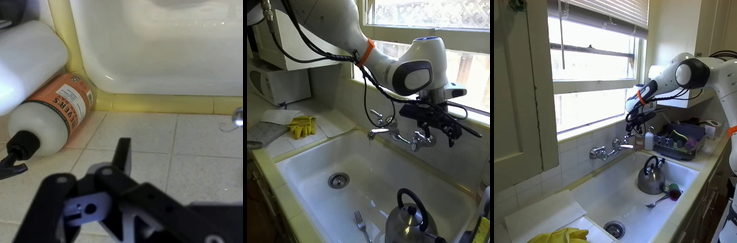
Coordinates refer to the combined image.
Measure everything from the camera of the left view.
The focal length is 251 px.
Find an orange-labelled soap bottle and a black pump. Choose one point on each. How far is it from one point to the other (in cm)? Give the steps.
Orange-labelled soap bottle: at (49, 116), depth: about 27.7 cm
Black pump: at (20, 147), depth: about 25.4 cm
Gap across the image: about 3.8 cm
Depth gap = 27.7 - 25.4 = 2.3 cm
Straight-line distance = sqrt(gap across the image^2 + depth gap^2) = sqrt(3.8^2 + 2.3^2) = 4.4 cm
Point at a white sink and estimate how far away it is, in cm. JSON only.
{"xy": [189, 61], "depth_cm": 40.8}
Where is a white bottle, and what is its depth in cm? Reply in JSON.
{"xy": [10, 68], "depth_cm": 24.8}
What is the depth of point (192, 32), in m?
0.464
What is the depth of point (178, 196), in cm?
24.5
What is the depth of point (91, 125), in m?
0.358
